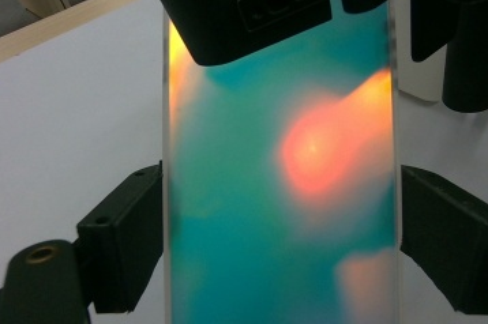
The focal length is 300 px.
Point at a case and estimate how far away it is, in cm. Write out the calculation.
Pixel: (274, 202)
Edges: (167, 162), (396, 160)
Size in pixels = √((396 - 167)² + (162 - 160)²) = 229 px
Actual size ≈ 6.2 cm
Distance from the camera = focal length · actual size / size in pixels = 300 · 6.2 / 229 = 8.1 cm
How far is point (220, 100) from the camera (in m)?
0.079
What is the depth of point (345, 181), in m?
0.080
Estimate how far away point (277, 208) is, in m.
0.078
